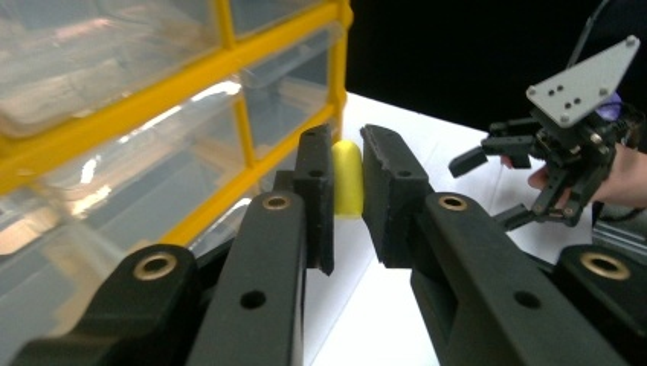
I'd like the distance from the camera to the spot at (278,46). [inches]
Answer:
I'd estimate 9.0 inches.
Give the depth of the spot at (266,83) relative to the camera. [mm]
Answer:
Somewhere near 224 millimetres.
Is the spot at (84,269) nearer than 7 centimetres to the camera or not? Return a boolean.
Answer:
false
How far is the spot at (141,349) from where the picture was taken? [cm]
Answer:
I'd say 4.6 centimetres.
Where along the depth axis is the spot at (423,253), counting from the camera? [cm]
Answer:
Roughly 7.8 centimetres from the viewpoint.
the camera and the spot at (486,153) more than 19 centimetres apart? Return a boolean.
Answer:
true
